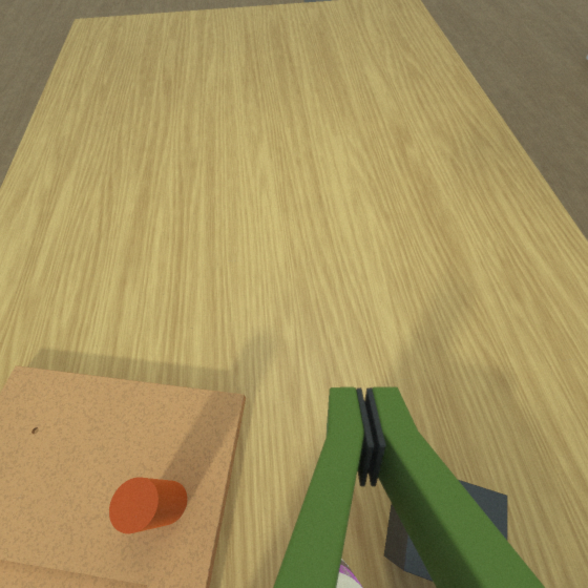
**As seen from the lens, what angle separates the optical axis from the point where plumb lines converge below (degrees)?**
~30°

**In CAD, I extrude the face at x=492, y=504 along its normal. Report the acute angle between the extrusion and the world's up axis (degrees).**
~0°

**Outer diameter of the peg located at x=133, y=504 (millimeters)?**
~29 mm

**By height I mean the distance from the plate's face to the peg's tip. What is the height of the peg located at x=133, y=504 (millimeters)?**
~61 mm

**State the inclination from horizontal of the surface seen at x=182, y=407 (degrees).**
~0°

